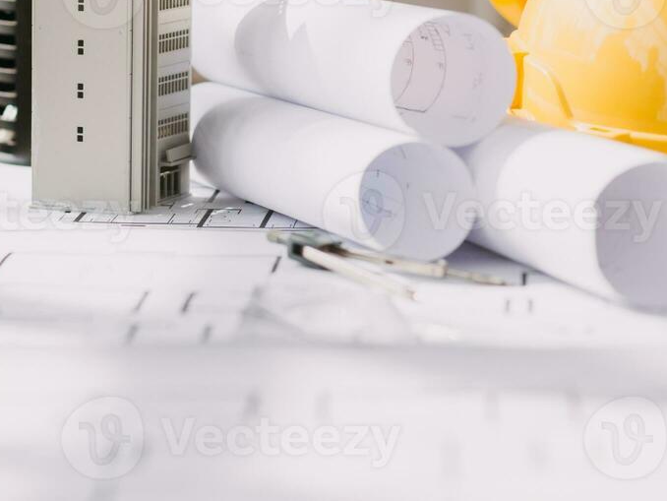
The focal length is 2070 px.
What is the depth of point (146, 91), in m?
1.00
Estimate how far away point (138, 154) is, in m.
1.01
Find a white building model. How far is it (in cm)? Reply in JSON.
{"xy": [109, 26], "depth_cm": 99.8}
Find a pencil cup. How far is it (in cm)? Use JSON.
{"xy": [7, 62], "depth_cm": 109.1}
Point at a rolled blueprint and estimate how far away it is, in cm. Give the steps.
Position in the image: (355, 56)
Edges: (197, 21), (512, 93)
Apparent size = √((512 - 197)² + (93 - 21)²) = 323 px
True size ≈ 15.1 cm
Depth = focal length × true size / apparent size = 2070 × 15.1 / 323 = 96.8 cm
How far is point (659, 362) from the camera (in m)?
0.84
